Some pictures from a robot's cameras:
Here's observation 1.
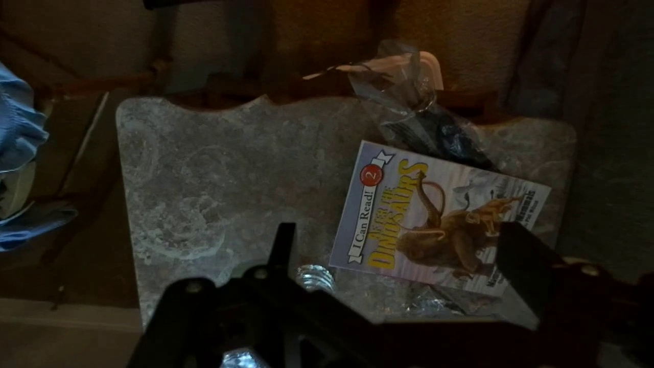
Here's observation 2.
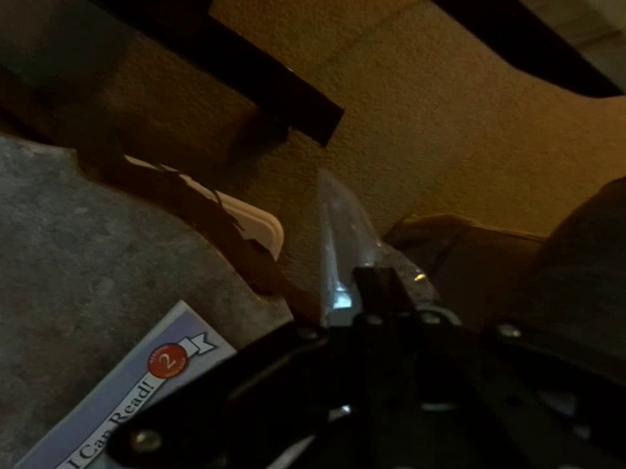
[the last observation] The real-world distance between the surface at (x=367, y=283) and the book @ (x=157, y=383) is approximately 22.2 centimeters.
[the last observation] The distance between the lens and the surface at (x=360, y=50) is 90.5 centimeters.
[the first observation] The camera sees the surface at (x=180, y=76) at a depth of 102.8 centimeters.
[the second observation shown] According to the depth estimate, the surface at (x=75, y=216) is 32.1 centimeters from the camera.
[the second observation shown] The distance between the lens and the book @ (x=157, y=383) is 31.9 centimeters.
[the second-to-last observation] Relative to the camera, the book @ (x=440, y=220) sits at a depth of 44.0 centimeters.
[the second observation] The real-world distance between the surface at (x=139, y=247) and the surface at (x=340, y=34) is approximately 69.4 centimeters.
